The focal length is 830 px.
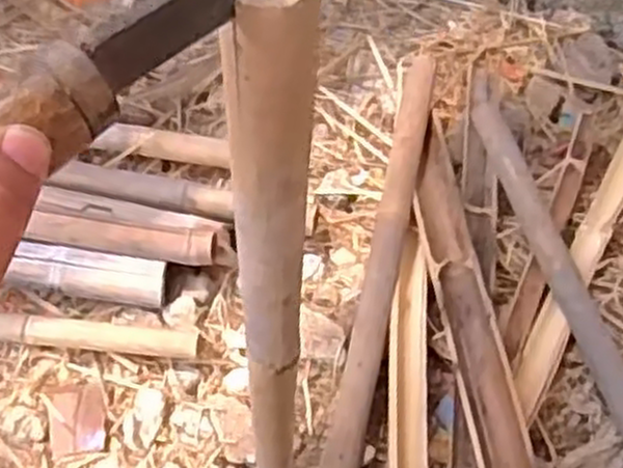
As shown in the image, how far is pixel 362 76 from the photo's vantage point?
4.383ft

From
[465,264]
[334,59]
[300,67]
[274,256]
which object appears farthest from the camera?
[334,59]

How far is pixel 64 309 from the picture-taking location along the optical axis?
3.400 ft

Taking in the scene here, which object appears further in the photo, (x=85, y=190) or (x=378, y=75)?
(x=378, y=75)

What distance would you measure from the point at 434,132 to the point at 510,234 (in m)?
0.179

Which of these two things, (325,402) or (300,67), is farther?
(325,402)

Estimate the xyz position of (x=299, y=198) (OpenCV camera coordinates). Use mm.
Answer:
(-6, -18, 424)

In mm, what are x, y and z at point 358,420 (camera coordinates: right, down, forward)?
(53, 210, 922)

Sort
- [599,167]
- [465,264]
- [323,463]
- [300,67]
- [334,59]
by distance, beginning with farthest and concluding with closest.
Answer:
1. [334,59]
2. [599,167]
3. [465,264]
4. [323,463]
5. [300,67]

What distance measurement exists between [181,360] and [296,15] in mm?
733

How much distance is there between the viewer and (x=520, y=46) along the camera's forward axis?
1410 millimetres

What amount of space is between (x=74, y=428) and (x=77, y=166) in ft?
1.174

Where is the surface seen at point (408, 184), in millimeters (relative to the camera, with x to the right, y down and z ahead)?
(125, -64, 1072)

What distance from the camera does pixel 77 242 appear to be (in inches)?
40.14

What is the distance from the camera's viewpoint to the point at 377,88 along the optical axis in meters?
1.314

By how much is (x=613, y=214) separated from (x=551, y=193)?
86mm

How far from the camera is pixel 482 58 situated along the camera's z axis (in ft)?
4.414

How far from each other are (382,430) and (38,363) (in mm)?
414

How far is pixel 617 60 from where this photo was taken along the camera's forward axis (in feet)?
4.654

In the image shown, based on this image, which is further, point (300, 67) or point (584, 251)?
point (584, 251)

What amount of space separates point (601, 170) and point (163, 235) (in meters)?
0.652

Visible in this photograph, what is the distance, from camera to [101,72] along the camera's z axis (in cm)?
26.9

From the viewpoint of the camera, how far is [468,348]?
0.961 metres
